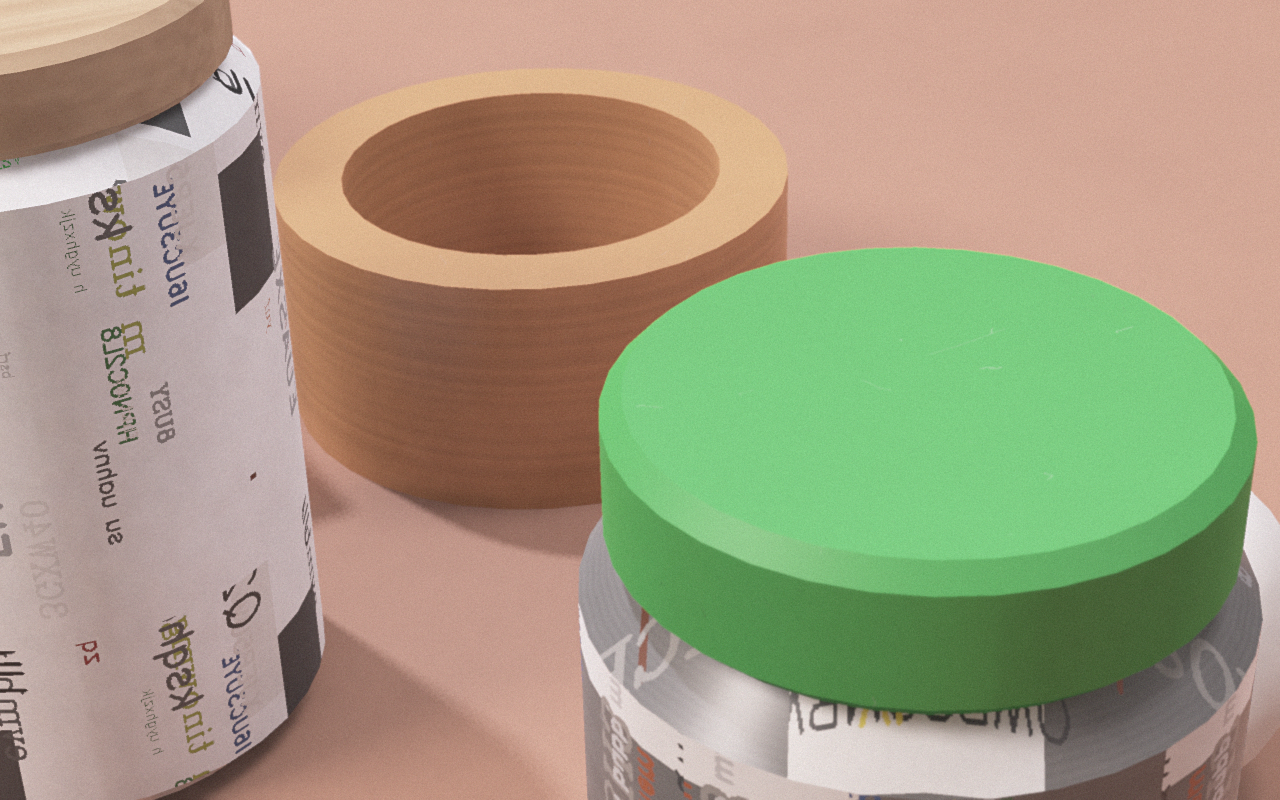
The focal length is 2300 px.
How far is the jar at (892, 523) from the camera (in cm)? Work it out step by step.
True span ≈ 5.5 cm
Edges: (597, 523), (1246, 523)
Apparent span = 1246 - 597 = 649 px
Depth = focal length · true span / apparent span = 2300 · 5.5 / 649 = 19.5 cm
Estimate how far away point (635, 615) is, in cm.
19.8
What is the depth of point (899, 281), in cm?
21.4
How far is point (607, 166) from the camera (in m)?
0.50
